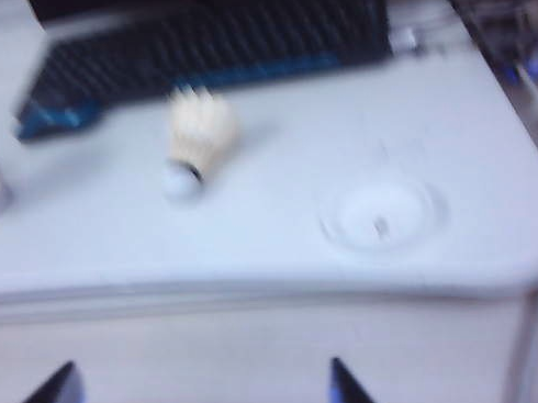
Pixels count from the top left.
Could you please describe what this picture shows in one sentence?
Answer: A blurry view of a white desk with a shuttlecock, a round white dish-like object and a black keyboard with blue parts, with the dark tips of a gripper at the bottom edge.
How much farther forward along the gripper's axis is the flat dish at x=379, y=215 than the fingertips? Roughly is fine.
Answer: Around 8 inches forward.
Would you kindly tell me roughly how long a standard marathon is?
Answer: About 42.2 kilometres
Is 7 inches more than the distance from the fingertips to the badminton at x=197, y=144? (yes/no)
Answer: no
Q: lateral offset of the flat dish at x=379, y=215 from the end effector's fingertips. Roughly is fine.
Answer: That's 3 inches right.
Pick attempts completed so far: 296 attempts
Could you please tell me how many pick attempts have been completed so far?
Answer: 296 attempts
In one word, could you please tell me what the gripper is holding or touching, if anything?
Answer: Nothing
